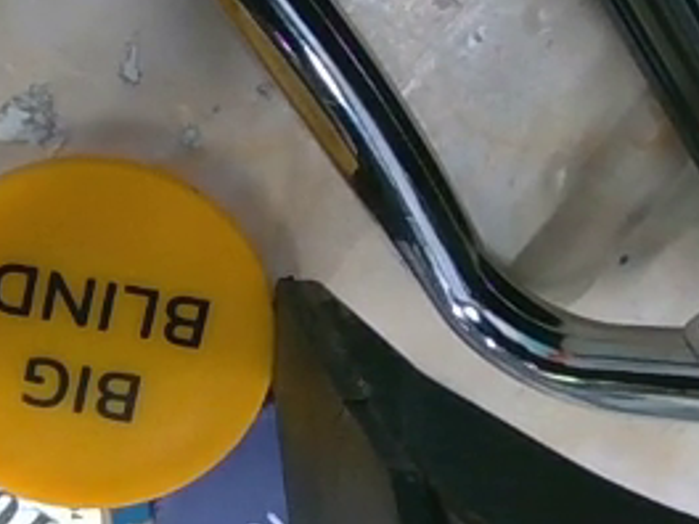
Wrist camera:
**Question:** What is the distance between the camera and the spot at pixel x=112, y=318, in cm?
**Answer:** About 14.1 centimeters

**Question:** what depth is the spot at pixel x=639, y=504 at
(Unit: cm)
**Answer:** About 8.5 centimeters

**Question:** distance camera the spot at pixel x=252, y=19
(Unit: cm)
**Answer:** About 12.9 centimeters

